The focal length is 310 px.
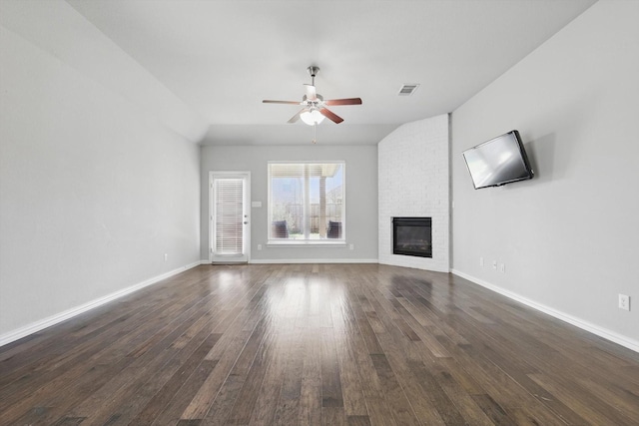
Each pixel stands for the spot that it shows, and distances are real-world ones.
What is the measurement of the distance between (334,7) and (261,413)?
315 centimetres

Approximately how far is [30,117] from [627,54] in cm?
512

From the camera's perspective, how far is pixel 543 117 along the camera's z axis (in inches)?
133

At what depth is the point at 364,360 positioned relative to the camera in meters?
2.22

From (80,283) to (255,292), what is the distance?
1.97m

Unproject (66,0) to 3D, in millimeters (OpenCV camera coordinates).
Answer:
(-2177, -1829, 2684)

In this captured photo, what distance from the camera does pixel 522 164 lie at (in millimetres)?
3438

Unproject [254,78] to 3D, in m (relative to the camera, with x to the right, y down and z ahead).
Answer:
(-0.88, -1.81, 4.20)

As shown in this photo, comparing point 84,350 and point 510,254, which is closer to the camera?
point 84,350

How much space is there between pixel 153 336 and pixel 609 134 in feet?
14.0

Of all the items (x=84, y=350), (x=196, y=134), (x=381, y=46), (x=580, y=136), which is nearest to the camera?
(x=84, y=350)

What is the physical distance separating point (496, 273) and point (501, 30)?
2.98 metres

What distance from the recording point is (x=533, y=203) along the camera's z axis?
356 cm

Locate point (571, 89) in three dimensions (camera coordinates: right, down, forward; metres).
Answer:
(2.44, -1.20, 3.02)

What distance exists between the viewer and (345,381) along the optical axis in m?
1.94

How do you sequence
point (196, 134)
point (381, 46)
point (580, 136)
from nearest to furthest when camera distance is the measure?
1. point (580, 136)
2. point (381, 46)
3. point (196, 134)

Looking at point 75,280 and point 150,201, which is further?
point 150,201

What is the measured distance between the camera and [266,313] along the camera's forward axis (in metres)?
3.34

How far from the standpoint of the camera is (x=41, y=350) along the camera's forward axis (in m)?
2.43

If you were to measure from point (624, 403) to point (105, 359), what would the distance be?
3271mm

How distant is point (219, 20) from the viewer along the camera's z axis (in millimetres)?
2967

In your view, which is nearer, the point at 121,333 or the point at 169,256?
the point at 121,333

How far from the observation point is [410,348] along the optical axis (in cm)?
242
